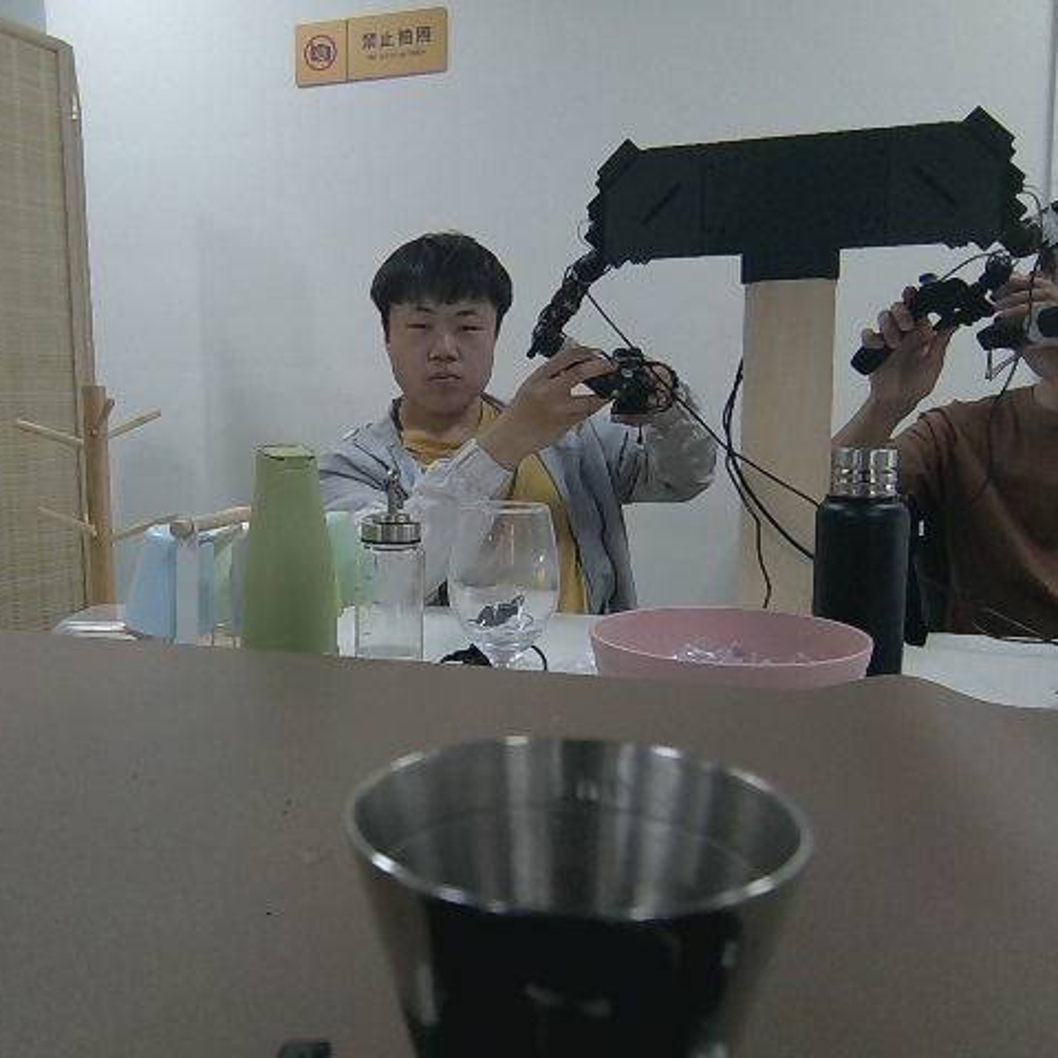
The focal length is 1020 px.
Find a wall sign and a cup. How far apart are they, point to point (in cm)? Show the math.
Wall sign: at (408, 42), depth ≈ 249.6 cm
Cup: at (580, 893), depth ≈ 12.5 cm
Difference in the image plane ≈ 124.4 cm
Depth difference = 249.6 - 12.5 = 237.1 cm
Distance = sqrt(difference in the image plane^2 + depth difference^2) = sqrt(124.4^2 + 237.1^2) = 267.8 cm
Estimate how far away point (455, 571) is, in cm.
69.6
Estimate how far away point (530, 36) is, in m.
2.41
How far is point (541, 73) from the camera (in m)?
2.42
